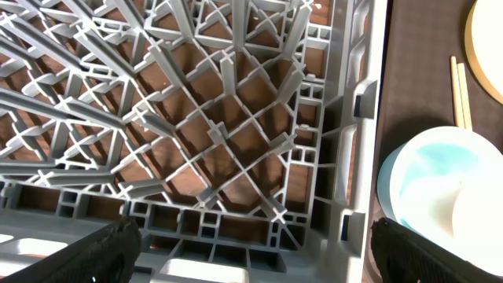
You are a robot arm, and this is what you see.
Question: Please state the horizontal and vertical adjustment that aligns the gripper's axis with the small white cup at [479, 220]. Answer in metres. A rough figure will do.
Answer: Right: 0.16 m; down: 0.06 m.

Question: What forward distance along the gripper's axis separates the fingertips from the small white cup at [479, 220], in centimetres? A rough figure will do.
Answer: 7 cm.

